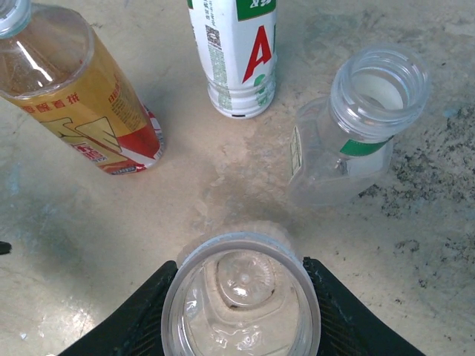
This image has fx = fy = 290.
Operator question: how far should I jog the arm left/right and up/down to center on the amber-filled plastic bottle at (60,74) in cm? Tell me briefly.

Move the gripper 9.9 cm left and 5.0 cm up.

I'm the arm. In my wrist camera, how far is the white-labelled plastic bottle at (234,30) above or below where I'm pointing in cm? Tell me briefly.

Approximately 7.0 cm up.

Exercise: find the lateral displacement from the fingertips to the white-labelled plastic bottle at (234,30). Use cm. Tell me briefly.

I'd say 0.5 cm left.

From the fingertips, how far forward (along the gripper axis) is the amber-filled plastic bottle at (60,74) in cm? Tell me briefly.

Something like 9.3 cm.

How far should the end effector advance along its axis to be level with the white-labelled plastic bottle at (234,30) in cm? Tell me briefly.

Estimated 13.3 cm.

